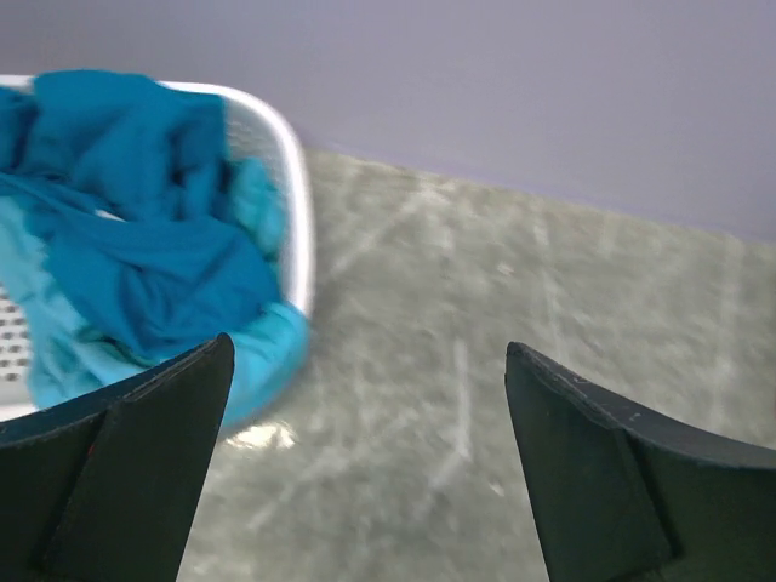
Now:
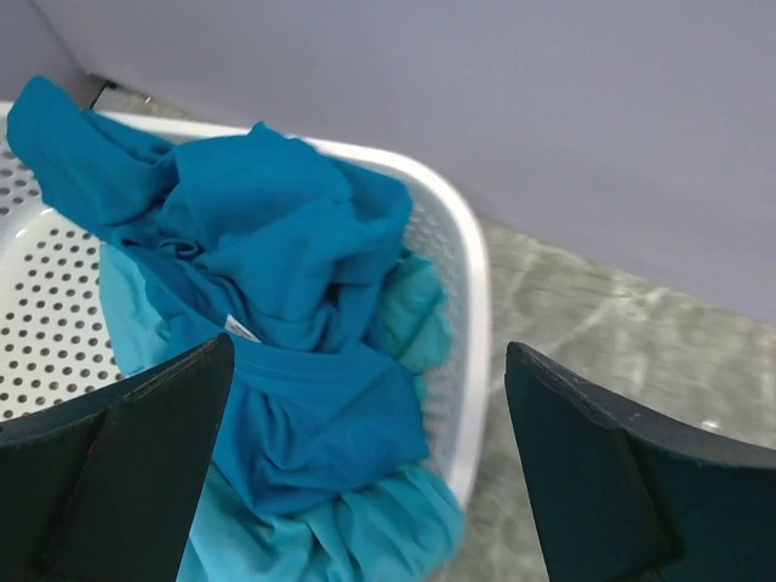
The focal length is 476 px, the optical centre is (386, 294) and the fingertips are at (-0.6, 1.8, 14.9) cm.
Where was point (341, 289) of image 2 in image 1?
[183, 173]
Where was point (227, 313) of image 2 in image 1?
[97, 209]
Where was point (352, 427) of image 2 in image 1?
[216, 286]
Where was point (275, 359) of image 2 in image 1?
[141, 234]
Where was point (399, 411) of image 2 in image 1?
[252, 268]
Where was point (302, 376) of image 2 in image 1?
[165, 245]
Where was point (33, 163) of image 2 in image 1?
out of view
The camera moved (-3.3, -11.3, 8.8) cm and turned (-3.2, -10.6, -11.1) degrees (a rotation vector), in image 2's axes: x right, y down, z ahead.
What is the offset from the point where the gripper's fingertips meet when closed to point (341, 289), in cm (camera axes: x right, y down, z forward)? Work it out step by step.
In image 1: (183, 173)
Lens distortion: small
Corrected for the turn = (183, 173) rotated by (3.2, 10.6, 11.1) degrees = (305, 124)
Disparity in y = 124 - 289 = -165 px
Pixels from centre = 124 - 294 = -170 px
Depth = (focal length * move down - pixels from centre * move ahead) / disparity = (476 * (-11.3) - (-170) * 8.8) / (-165) = (-5378.8 - (-1496)) / (-165) = -3882.8 / (-165) = 23.5 cm
Right of the camera = (x - centre x) * depth / focal length = (341 - 386) * 23.5 / 476 = -2.2 cm
Down from the camera = (y - centre y) * depth / focal length = (289 - 294) * 23.5 / 476 = -0.2 cm
Offset = (right, down, depth) - fingertips = (-2.2, -0.2, 23.5) - (-0.6, 1.8, 14.9) = (-1.6, -2.0, 8.6) cm
Is that point where the fingertips would close? no
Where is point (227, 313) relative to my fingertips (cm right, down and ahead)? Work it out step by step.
In image 1: (97, 209)
Lens distortion: small
Corrected for the turn = (97, 209) rotated by (3.2, 10.6, 11.1) degrees = (225, 147)
Disparity in y = 147 - 313 = -166 px
Pixels from centre = 147 - 294 = -147 px
Depth = (focal length * move down - pixels from centre * move ahead) / disparity = (476 * (-11.3) - (-147) * 8.8) / (-166) = (-5378.8 - (-1293.6)) / (-166) = -4085.2 / (-166) = 24.6 cm
Right of the camera = (x - centre x) * depth / focal length = (227 - 386) * 24.6 / 476 = -8.2 cm
Down from the camera = (y - centre y) * depth / focal length = (313 - 294) * 24.6 / 476 = 1.0 cm
Offset = (right, down, depth) - fingertips = (-8.2, 1.0, 24.6) - (-0.6, 1.8, 14.9) = (-7.6, -0.8, 9.7) cm
Is that point where the fingertips would close? no
